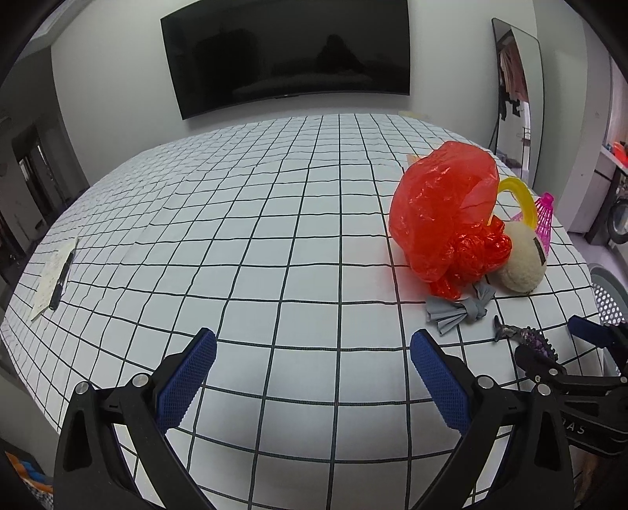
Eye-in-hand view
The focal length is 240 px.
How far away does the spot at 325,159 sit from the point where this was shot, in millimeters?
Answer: That's 366 mm.
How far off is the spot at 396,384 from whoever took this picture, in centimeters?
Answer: Roughly 13.5 cm.
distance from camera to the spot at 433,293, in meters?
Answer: I'd say 0.162 m.
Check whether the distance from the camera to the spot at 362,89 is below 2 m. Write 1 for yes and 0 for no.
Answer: 1
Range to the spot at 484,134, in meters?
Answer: I'd say 1.122 m.
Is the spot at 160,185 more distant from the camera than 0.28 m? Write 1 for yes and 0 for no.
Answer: 1
